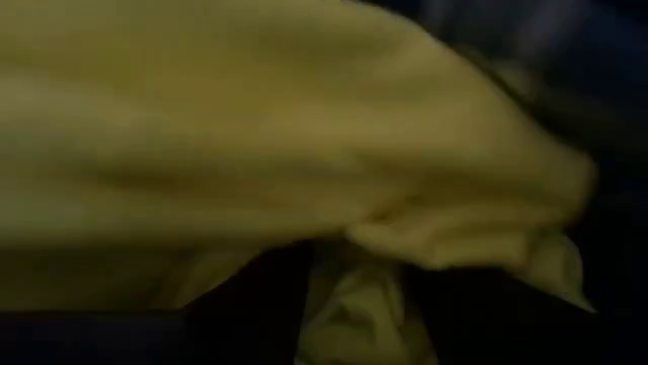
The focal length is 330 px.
Am I supposed to move up or down in my camera frame to point at the yellow garment at <226, 128>?

up

Looking at the image, how far left or right of the fingertips is the yellow garment at <226, 128>? No need to be exact. Spell it out.

left: three centimetres

